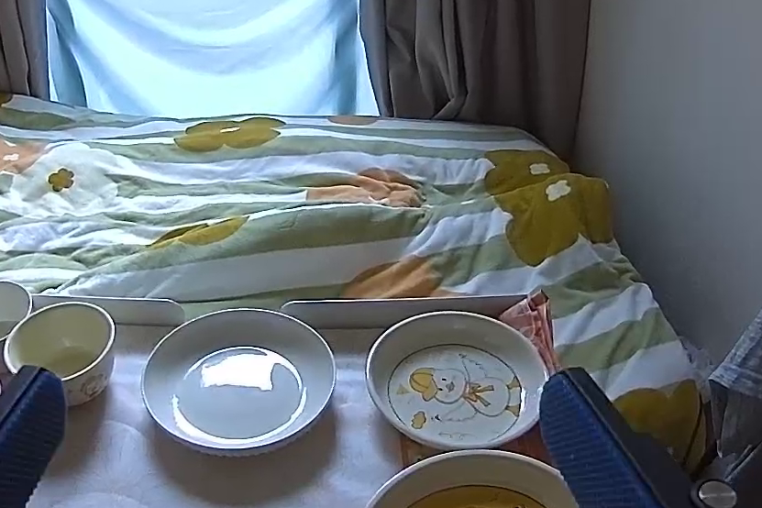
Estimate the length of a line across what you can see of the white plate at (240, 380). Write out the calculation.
Real size ≈ 18.3 cm
Edge pixels: (142, 381), (334, 381)
Size in pixels = 334 − 142 = 192 px
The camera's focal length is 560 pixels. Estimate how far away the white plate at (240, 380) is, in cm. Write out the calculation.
Distance = focal length × real size ÷ size in pixels = 560 × 18.3 ÷ 192 = 53.4 cm
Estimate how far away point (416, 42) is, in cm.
150.2
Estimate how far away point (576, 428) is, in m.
0.095
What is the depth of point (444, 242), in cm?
96.6
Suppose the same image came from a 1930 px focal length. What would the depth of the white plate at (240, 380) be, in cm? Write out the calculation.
Distance = focal length × real size ÷ size in pixels = 1930 × 18.3 ÷ 192 = 184.0 cm
